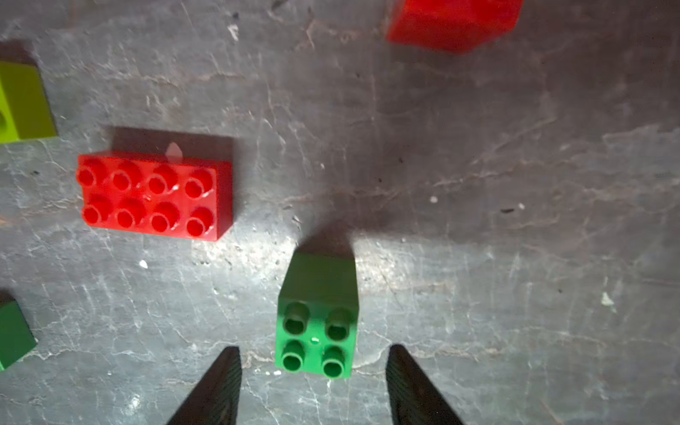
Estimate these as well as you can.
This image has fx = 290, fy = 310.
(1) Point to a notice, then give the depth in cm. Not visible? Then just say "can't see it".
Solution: can't see it
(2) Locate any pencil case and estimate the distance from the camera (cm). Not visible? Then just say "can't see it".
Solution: can't see it
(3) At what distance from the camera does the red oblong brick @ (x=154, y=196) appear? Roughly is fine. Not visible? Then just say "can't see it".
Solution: 12 centimetres
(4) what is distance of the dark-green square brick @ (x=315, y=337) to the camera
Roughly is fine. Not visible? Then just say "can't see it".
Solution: 12 centimetres
